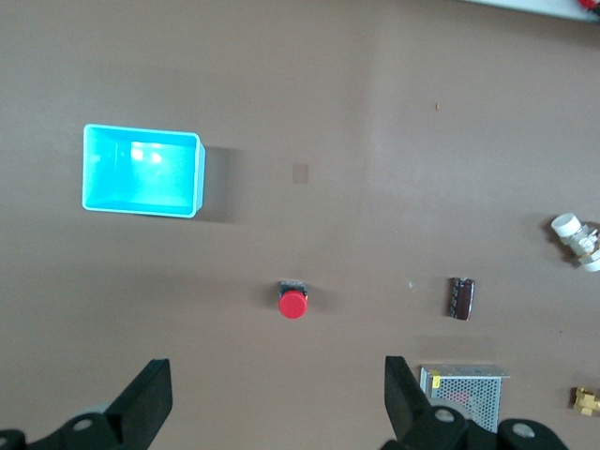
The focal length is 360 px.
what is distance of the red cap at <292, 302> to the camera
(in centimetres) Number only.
48.7
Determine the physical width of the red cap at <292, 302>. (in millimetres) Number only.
38
